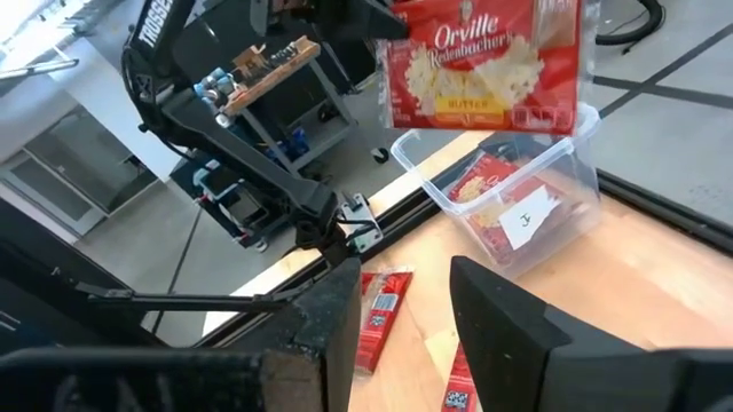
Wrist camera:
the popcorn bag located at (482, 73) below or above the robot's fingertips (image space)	Above.
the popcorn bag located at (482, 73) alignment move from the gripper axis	Right by 7 cm, up by 5 cm.
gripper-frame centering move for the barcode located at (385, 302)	Right by 1 cm, down by 26 cm.
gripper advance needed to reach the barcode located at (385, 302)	36 cm.
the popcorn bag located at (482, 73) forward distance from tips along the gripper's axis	20 cm.
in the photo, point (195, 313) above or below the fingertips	Below.
